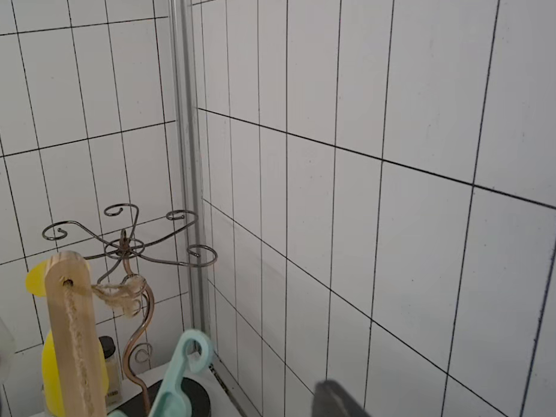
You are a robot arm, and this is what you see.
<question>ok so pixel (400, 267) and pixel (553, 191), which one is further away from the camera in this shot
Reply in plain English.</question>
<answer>Of pixel (400, 267) and pixel (553, 191), the one sitting further away is pixel (400, 267).</answer>
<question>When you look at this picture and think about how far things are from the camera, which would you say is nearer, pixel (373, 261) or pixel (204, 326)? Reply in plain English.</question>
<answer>Between pixel (373, 261) and pixel (204, 326), the one that comes first in depth is pixel (373, 261).</answer>
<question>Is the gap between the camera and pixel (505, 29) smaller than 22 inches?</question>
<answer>Yes.</answer>
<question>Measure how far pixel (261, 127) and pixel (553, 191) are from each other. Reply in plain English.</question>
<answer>Measured in 3D, the distance from pixel (261, 127) to pixel (553, 191) is 12.3 inches.</answer>
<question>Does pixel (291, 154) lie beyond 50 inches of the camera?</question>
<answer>No.</answer>
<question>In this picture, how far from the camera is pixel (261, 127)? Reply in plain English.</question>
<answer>Pixel (261, 127) lies at roughly 21.5 inches from the camera.</answer>
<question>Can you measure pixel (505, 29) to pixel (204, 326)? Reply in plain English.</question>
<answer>Measured in 3D, the distance from pixel (505, 29) to pixel (204, 326) is 27.9 inches.</answer>
